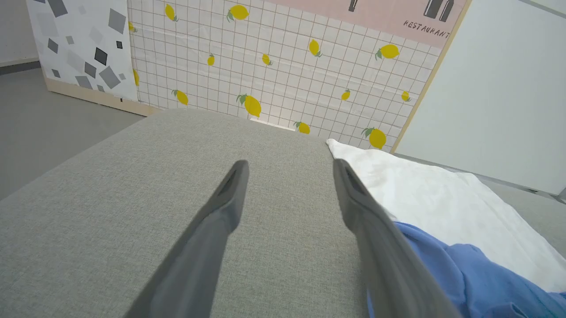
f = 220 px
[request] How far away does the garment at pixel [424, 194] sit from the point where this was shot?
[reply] 35.4cm, roughly.
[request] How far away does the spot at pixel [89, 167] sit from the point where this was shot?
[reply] 28.1cm, roughly.
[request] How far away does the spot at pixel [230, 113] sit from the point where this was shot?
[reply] 103.9cm, roughly.
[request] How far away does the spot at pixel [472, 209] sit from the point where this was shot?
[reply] 34.4cm, roughly.
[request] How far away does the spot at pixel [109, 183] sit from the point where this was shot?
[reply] 26.2cm, roughly.
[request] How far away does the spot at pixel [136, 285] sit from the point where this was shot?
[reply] 17.4cm, roughly.
